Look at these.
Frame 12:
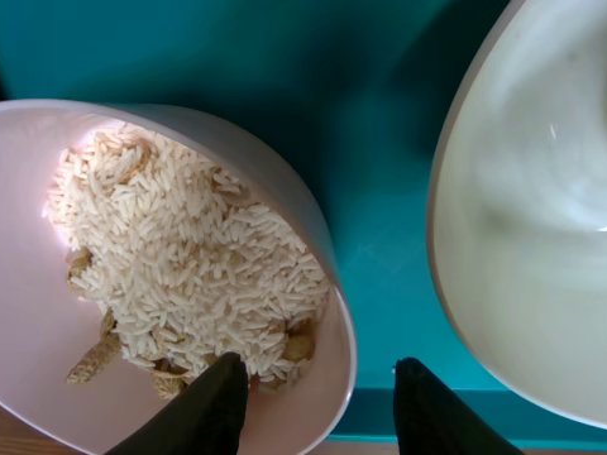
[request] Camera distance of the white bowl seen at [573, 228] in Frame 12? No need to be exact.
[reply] 12 centimeters
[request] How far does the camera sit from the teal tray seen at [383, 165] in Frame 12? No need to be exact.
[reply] 12 centimeters
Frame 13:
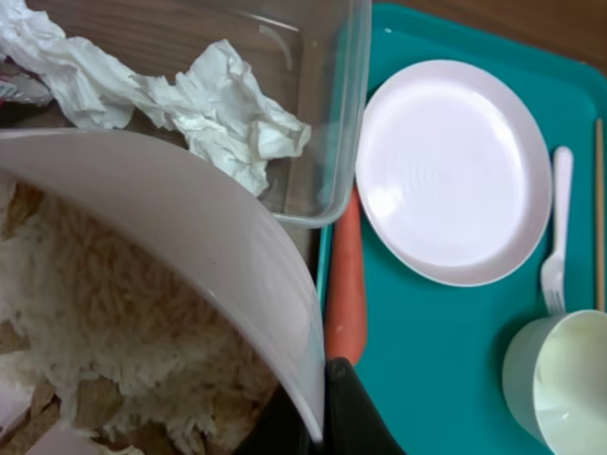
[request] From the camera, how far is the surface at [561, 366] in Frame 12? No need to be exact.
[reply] 10 centimeters
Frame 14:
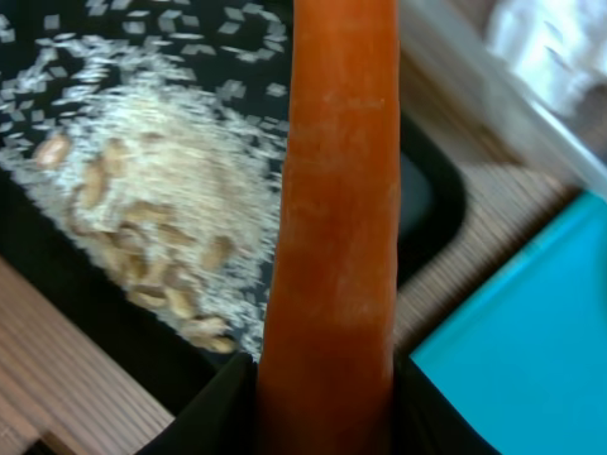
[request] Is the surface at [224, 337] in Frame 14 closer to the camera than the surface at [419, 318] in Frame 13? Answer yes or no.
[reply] Yes
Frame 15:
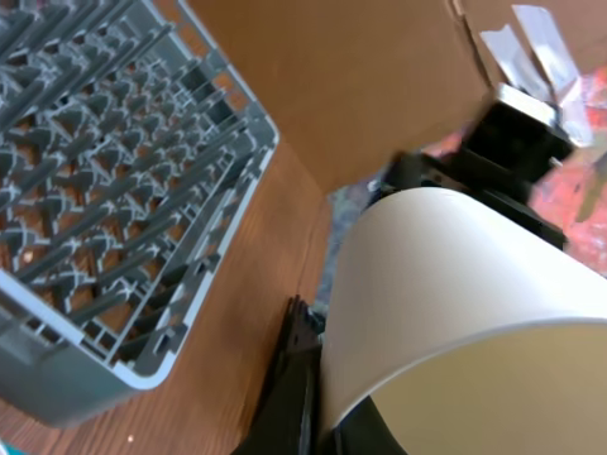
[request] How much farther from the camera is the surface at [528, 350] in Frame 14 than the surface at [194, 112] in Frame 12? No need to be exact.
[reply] 11 centimeters
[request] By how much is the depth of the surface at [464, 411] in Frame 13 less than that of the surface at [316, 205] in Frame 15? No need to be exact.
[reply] 60 centimeters
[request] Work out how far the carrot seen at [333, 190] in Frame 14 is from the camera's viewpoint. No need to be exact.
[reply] 8 centimeters
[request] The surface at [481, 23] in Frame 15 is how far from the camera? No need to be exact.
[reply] 77 centimeters
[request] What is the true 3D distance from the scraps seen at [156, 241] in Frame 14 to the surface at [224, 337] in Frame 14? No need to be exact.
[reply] 7 centimeters
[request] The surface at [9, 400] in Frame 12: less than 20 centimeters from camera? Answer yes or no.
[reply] Yes
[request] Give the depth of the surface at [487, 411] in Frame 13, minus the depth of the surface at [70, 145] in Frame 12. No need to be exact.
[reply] 20 centimeters
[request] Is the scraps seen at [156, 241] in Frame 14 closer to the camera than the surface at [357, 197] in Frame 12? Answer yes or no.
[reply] No
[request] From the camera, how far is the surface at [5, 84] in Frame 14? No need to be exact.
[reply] 23 centimeters
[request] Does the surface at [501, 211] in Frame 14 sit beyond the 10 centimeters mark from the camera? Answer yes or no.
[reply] Yes
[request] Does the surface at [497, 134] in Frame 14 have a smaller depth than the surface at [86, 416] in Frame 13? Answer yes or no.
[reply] No
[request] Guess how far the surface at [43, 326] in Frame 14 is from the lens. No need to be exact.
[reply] 26 centimeters
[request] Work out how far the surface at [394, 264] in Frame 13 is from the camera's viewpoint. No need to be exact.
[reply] 32 centimeters
